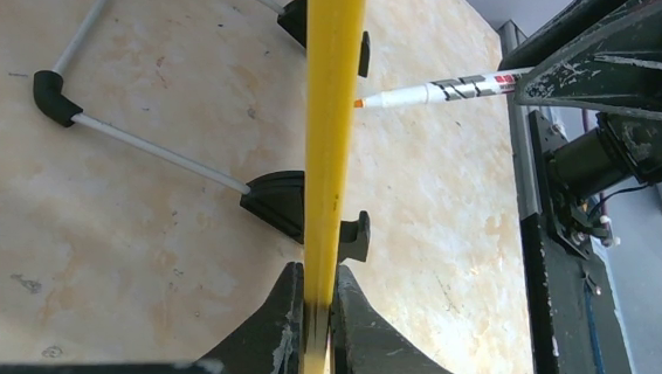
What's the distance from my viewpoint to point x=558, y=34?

It's about 231mm away.

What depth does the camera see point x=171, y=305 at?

Somewhere near 202mm.

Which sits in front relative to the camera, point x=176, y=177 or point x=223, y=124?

point x=176, y=177

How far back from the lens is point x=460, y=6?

Depth: 653mm.

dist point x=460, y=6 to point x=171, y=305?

Somewhere around 576mm.

